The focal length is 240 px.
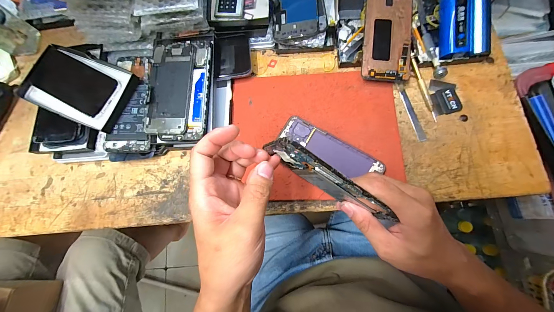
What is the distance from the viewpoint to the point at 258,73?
0.408m

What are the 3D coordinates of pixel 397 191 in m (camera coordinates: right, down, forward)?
(0.114, 0.034, 0.226)

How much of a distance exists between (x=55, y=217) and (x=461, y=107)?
65.0 centimetres

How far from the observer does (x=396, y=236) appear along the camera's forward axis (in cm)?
24.6

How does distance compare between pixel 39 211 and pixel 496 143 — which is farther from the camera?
pixel 39 211

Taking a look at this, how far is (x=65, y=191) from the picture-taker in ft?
1.280

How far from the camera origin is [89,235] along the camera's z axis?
547 mm

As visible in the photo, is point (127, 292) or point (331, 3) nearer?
point (331, 3)

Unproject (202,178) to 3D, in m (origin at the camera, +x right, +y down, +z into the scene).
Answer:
(-0.065, 0.020, 0.211)

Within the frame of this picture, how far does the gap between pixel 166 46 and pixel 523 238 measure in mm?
692

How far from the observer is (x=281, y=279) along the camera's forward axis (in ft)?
1.489

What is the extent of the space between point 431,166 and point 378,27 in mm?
225

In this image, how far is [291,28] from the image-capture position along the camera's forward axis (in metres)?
0.369

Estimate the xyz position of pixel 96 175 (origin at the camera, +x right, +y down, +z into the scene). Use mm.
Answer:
(-296, 32, 392)

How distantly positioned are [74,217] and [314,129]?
15.78 inches

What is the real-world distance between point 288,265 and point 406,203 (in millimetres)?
328

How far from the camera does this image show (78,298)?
0.469 m

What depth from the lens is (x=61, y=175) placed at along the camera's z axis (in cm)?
39.8

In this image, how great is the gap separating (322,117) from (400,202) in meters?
0.189

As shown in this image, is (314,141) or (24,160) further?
(24,160)

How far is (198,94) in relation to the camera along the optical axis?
363mm

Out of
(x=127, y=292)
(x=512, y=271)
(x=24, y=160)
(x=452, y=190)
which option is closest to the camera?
(x=452, y=190)

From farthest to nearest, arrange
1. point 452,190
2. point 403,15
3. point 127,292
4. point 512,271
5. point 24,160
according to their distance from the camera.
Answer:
point 127,292
point 512,271
point 24,160
point 403,15
point 452,190
